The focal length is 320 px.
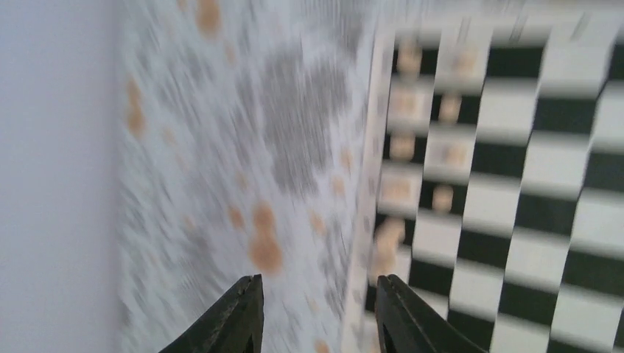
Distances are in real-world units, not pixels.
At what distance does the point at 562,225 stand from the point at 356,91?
198mm

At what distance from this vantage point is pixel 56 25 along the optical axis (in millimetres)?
375

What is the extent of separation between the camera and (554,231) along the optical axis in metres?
0.239

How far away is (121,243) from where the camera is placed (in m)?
0.483

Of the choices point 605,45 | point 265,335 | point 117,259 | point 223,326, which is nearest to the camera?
point 223,326

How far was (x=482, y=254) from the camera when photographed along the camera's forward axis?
0.864 ft

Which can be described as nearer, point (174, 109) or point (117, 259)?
point (174, 109)

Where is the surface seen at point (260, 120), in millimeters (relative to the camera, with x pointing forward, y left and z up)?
(350, 56, 61)

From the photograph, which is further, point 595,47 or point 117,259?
point 117,259

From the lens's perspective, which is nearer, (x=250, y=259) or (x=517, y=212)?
(x=517, y=212)

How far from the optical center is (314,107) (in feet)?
1.048

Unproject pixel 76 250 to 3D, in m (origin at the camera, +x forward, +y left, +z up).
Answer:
(0.435, 0.324, -0.101)

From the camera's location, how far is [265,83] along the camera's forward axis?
0.342 m

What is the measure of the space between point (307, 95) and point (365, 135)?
7.3 centimetres

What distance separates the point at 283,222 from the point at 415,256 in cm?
14.1

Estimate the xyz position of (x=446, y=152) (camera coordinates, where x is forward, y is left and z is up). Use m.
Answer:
(0.268, -0.113, 0.021)

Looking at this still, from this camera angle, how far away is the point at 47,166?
388mm

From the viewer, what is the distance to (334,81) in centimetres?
30.8

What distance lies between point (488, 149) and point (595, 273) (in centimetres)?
11.6

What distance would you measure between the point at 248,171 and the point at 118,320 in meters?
0.364

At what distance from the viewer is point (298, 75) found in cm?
32.4

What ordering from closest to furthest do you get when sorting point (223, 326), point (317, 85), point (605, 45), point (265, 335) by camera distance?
point (223, 326) → point (605, 45) → point (317, 85) → point (265, 335)

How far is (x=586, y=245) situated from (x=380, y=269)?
0.523 feet
